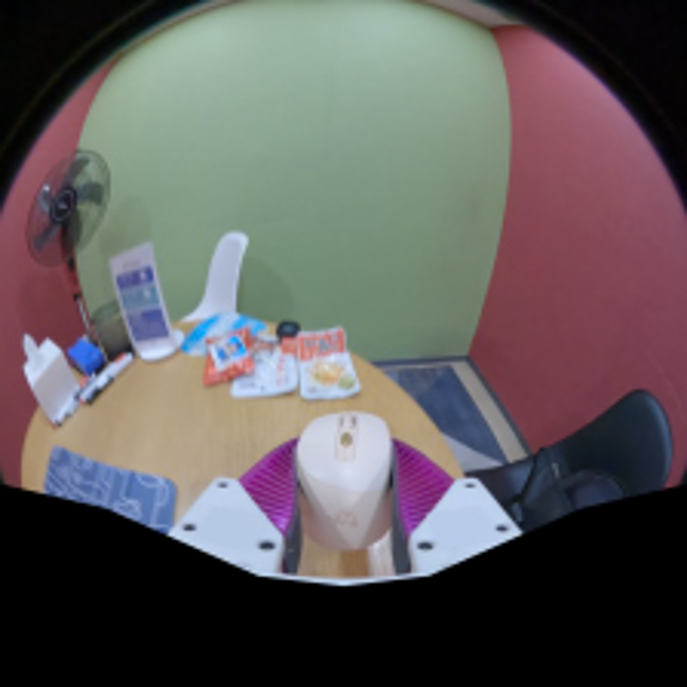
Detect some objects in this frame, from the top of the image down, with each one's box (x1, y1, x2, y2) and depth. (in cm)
1. white chair: [181, 233, 248, 322], 84.0 cm
2. white sign stand: [110, 242, 184, 362], 33.8 cm
3. black round lid: [276, 322, 301, 340], 48.1 cm
4. orange and white food packet: [202, 328, 255, 386], 39.4 cm

